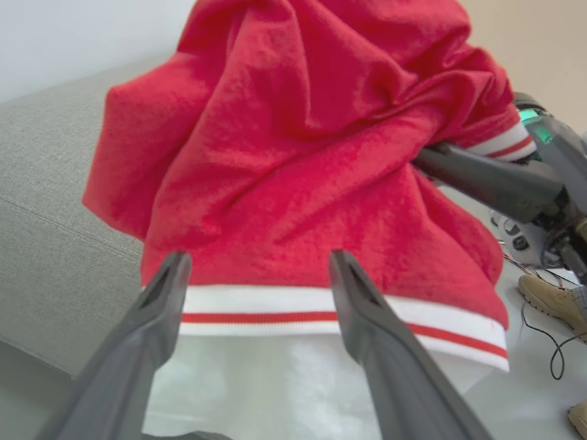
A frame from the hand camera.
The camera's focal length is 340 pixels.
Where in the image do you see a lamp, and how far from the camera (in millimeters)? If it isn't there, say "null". null
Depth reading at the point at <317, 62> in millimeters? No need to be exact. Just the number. 127
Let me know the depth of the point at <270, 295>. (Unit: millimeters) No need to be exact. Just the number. 128
